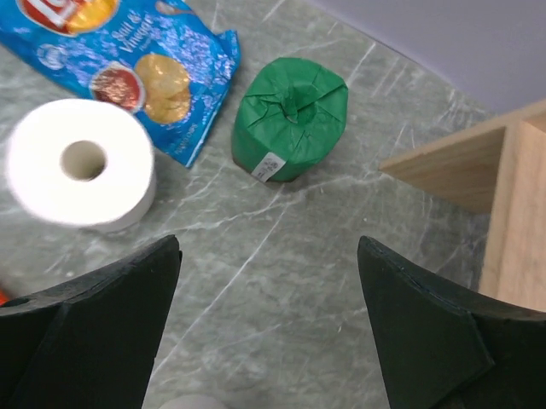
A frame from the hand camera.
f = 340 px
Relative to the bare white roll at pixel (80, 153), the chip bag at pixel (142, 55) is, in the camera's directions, 0.019 meters right, 0.123 meters up and 0.086 meters forward.
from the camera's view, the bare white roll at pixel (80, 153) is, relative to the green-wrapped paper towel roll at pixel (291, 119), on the left.
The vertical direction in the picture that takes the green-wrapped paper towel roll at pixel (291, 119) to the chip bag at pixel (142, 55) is up.
